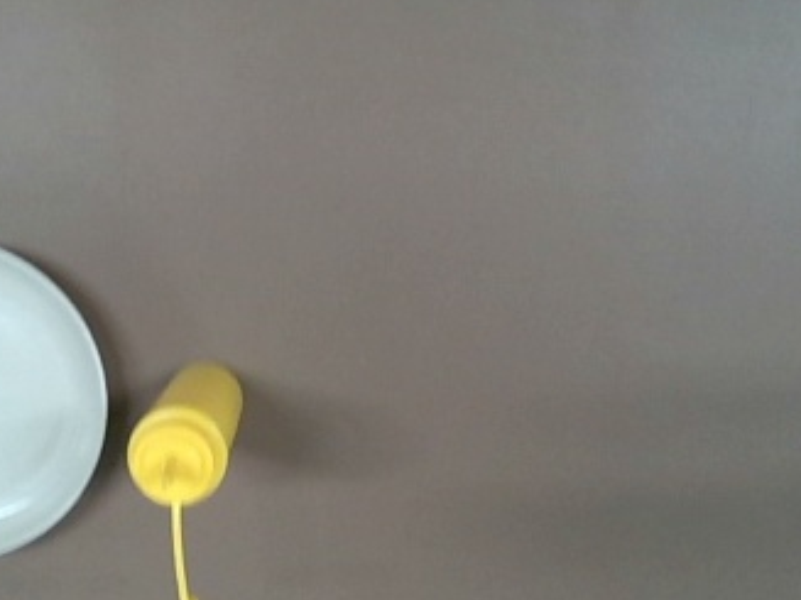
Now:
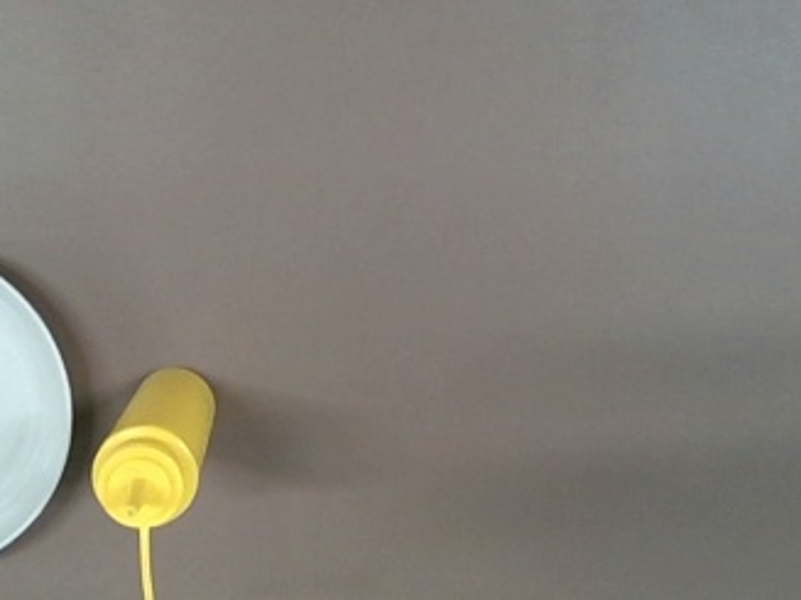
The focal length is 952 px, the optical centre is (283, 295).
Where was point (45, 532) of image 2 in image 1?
[81, 519]
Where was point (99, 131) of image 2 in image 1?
[134, 138]
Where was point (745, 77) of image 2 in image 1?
[750, 84]
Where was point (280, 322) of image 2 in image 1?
[305, 319]
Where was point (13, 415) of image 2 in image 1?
[51, 408]
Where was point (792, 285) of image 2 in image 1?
[799, 284]
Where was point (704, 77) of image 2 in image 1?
[710, 84]
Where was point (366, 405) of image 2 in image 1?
[387, 399]
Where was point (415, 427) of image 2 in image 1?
[435, 421]
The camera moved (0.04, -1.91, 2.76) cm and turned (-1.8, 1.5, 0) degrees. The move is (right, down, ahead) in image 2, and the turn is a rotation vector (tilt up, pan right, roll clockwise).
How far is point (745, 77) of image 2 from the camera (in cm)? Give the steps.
Match in image 1: (750, 84)
Lens distortion: small
Without the rotation = (750, 84) rotated by (1.8, -1.5, 0) degrees = (723, 55)
Disparity in x = 723 - 745 = -22 px
Pixels from centre = 723 - 283 = 440 px
Depth = (focal length * move right - pixels from centre * move ahead) / disparity = (952 * 0.04 - 440 * 2.76) / (-22) = (38.08 - 1214.4) / (-22) = -1176.32 / (-22) = 53.5 cm
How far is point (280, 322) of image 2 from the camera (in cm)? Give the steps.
Match in image 1: (305, 319)
Lens distortion: small
Without the rotation = (305, 319) rotated by (1.8, -1.5, 0) degrees = (280, 289)
Disparity in y = 289 - 322 = -33 px
Pixels from centre = 289 - 295 = -6 px
Depth = (focal length * move down - pixels from centre * move ahead) / disparity = (952 * (-1.91) - (-6) * 2.76) / (-33) = (-1818.32 - (-16.56)) / (-33) = -1801.76 / (-33) = 54.6 cm
